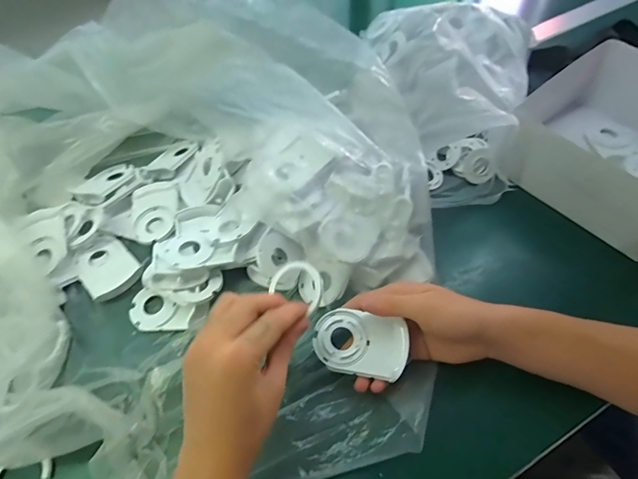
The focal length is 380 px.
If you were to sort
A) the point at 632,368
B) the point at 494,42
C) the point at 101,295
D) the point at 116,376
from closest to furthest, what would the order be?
the point at 632,368, the point at 116,376, the point at 101,295, the point at 494,42

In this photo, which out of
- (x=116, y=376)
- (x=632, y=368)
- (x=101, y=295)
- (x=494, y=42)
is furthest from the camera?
(x=494, y=42)

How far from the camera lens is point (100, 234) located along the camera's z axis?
0.471 meters

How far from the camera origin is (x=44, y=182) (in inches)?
20.01

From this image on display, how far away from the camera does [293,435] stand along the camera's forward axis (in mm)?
335

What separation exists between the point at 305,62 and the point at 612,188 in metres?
0.388

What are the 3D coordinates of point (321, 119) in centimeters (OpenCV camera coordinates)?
(0.3, -13.6, 42.7)

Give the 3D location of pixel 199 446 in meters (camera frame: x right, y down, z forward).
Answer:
(-0.079, 0.136, 0.247)

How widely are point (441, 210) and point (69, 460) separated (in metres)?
0.467

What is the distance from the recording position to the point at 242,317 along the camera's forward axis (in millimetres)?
264

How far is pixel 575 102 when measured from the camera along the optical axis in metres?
0.576

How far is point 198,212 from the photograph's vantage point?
453 millimetres

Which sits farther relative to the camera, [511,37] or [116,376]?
[511,37]

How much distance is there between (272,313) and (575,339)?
0.249m

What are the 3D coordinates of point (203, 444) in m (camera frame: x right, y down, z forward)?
(-0.075, 0.134, 0.246)

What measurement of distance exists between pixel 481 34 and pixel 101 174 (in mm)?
565

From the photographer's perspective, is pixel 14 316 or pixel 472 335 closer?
pixel 472 335

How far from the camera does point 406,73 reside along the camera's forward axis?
474 millimetres

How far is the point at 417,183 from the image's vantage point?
404 mm

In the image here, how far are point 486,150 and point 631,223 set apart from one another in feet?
0.560

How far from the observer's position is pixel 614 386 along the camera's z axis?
0.315 meters

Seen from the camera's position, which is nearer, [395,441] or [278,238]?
[395,441]

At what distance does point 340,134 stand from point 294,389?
0.877ft
